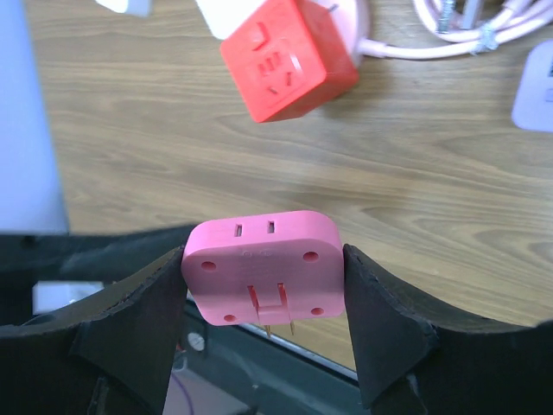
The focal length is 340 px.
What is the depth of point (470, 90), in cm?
23.5
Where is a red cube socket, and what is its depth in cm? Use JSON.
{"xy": [289, 56], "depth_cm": 20.5}
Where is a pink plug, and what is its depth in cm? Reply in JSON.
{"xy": [258, 263], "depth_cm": 13.0}
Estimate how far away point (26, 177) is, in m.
0.579
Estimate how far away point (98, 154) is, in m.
0.489
